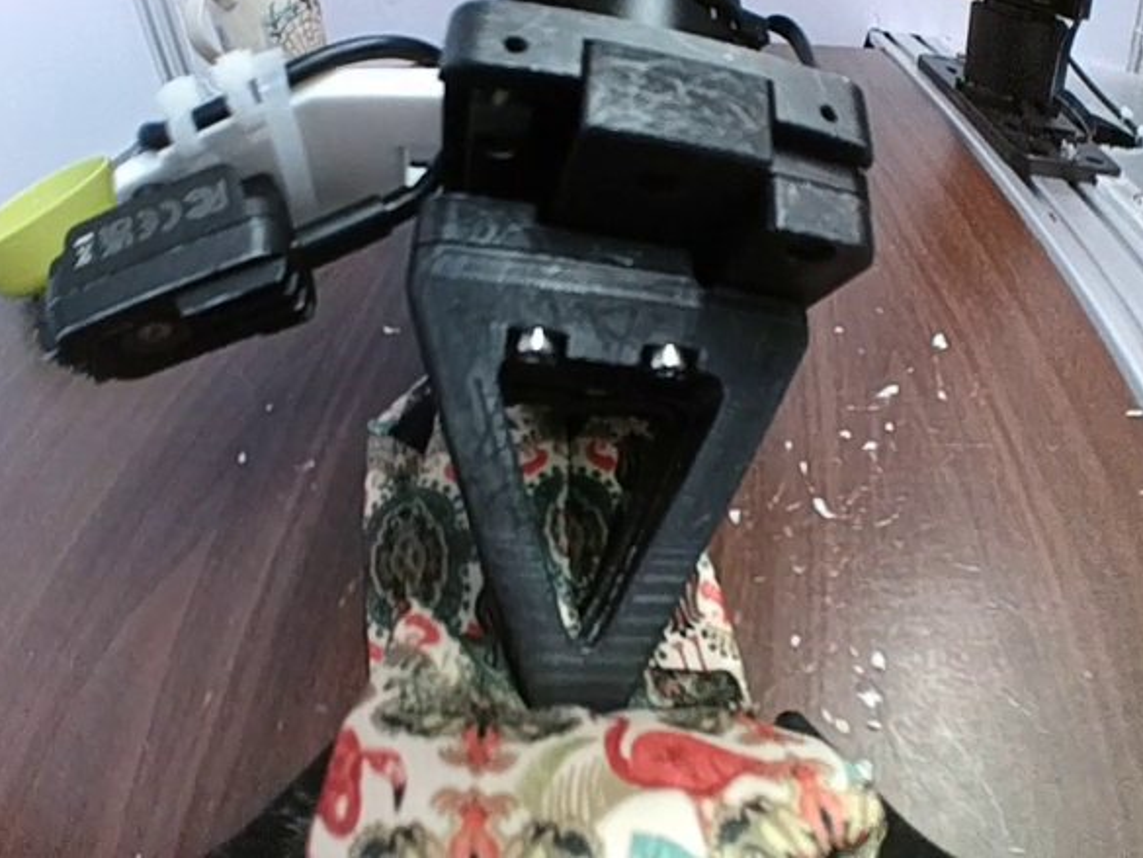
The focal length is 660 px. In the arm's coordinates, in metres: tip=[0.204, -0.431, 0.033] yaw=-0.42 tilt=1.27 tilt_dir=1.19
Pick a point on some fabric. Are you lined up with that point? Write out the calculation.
Fabric: at (444, 769)
Going straight down, the gripper lands at: (593, 785)
Error right in the picture ≈ -0.010 m
Error up in the picture ≈ -0.013 m (measured in the arm's xy plane; from this camera angle, the point appears above the landing spot)
Picture right, in the arm's axes = (cos(yaw), sin(yaw)) = (cos(-0.42), sin(-0.42)) = (0.913, -0.408)
Picture up, in the arm's axes = (-sin(yaw), cos(yaw)) = (0.408, 0.913)
Move = error right × picture right + error up × picture up = -0.010 × (0.913, -0.408) + (-0.013) × (0.408, 0.913) = (-0.014, -0.008) m
Target = tip + move = (0.204, -0.431) + (-0.014, -0.008) = (0.190, -0.439) m
Length of the move = √((-0.014)² + (-0.008)²) = 0.016 m
Lined up (within 0.02 m)? 0.016 < 0.02, so yes
